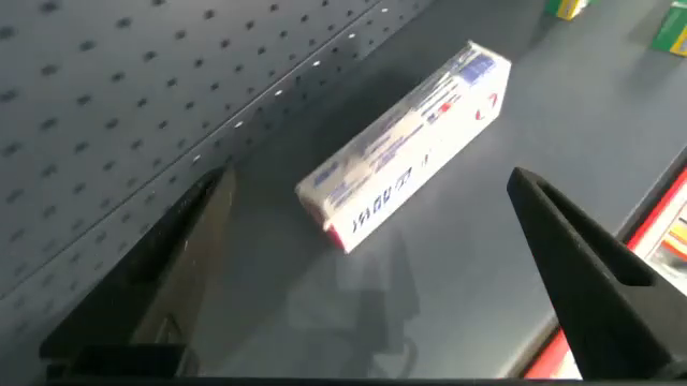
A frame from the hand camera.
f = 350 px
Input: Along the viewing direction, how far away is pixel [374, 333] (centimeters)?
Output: Around 24.8cm.
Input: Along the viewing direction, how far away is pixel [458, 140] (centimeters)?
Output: Around 29.7cm.
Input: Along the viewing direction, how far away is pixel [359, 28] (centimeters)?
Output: Around 34.5cm.
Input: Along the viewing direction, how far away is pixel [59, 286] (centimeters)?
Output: Around 28.7cm.
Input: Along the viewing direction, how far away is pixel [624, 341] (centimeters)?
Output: Around 7.0cm.
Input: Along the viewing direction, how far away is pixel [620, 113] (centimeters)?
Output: Around 31.1cm.
